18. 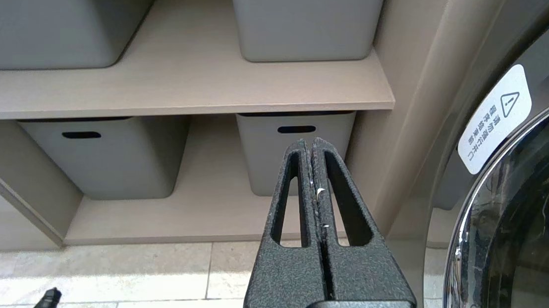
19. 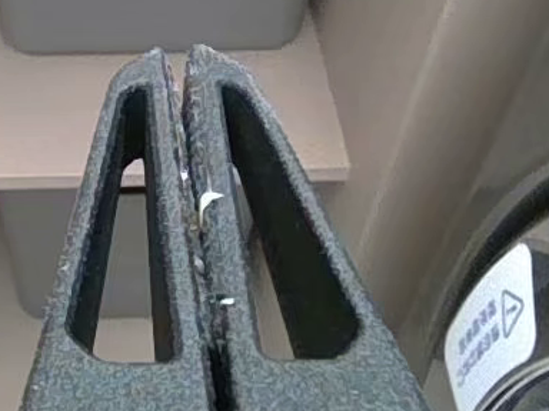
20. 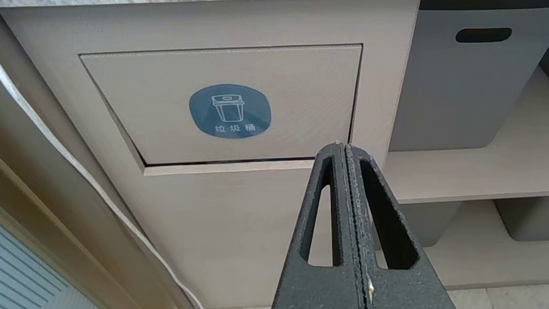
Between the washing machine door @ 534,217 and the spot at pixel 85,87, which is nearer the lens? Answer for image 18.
washing machine door @ 534,217
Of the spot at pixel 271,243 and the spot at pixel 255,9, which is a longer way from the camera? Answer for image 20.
spot at pixel 271,243
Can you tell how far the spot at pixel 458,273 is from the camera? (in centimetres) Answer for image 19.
49.1
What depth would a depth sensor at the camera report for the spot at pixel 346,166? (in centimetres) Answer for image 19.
66.1
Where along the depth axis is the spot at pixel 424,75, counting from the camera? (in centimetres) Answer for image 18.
39.6
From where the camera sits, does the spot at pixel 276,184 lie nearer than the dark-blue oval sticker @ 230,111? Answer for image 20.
no
